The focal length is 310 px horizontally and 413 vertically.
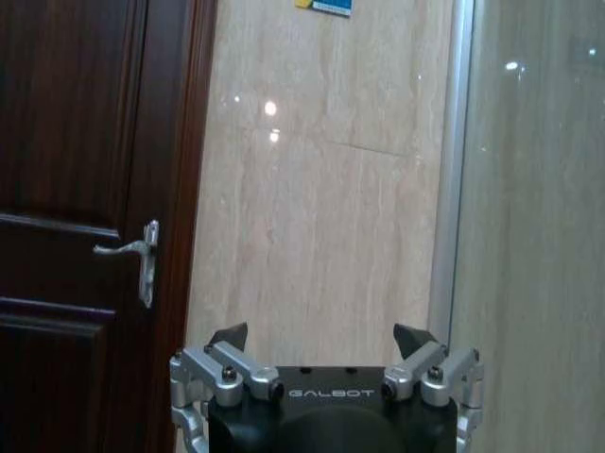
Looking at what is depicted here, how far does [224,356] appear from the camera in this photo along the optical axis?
14.6 centimetres

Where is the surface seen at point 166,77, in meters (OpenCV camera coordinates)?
(-0.338, -0.283, 0.736)

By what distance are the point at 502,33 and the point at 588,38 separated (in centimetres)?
23.6

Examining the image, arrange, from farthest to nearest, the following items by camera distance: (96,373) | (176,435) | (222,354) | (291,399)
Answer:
(96,373)
(176,435)
(222,354)
(291,399)

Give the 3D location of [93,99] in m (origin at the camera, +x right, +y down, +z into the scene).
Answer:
(-0.508, -0.239, 0.720)

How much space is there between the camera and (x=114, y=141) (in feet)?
2.38

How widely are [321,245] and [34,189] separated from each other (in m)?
0.68

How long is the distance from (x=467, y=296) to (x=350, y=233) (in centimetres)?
28.0

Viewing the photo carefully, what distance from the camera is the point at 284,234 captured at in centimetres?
66.2

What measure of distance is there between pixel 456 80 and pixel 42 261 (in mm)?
1007

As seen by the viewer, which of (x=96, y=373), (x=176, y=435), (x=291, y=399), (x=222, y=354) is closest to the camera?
(x=291, y=399)

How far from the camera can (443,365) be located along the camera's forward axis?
0.480ft

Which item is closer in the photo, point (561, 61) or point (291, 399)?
point (291, 399)

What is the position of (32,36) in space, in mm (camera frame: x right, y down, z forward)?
(-640, -345, 708)

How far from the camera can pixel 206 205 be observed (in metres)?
0.65

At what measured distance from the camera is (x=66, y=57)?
2.344 feet

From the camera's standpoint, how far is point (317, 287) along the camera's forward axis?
669mm

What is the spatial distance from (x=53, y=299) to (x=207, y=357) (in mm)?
786

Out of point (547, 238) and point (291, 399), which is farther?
point (547, 238)

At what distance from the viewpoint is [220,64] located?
0.65 metres

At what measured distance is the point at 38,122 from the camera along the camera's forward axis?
0.71 meters

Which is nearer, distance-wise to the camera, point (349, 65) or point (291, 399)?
point (291, 399)

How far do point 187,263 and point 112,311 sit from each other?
0.26 m
